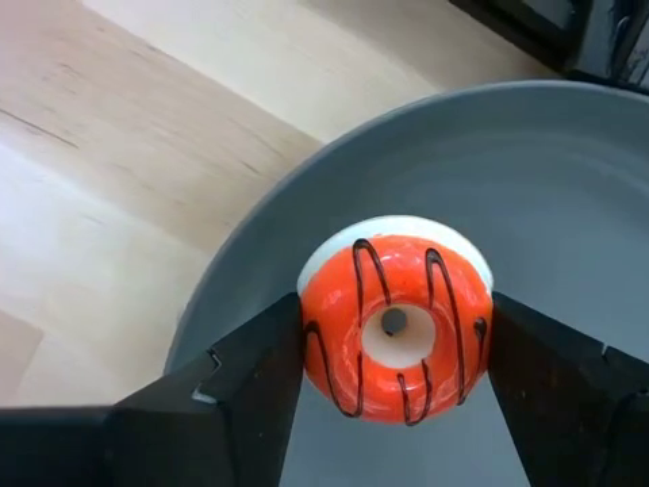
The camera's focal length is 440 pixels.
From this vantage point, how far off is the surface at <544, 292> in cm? 12.7 cm
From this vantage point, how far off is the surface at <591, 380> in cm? 6.1 cm
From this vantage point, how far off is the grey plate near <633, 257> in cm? 12.5 cm
